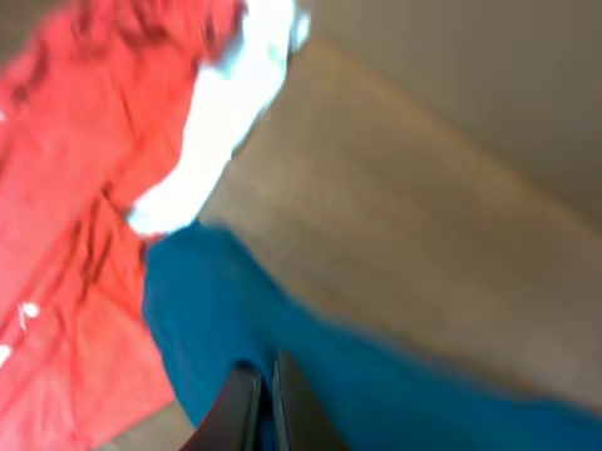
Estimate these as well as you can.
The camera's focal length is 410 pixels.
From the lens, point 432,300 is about 41.1 centimeters away.
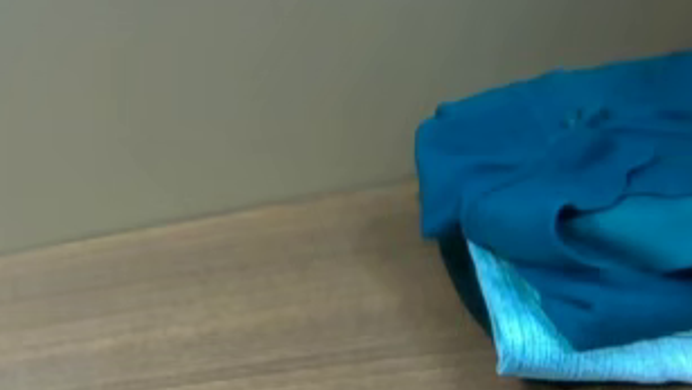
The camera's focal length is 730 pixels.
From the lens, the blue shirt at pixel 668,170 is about 39.7 centimeters away.
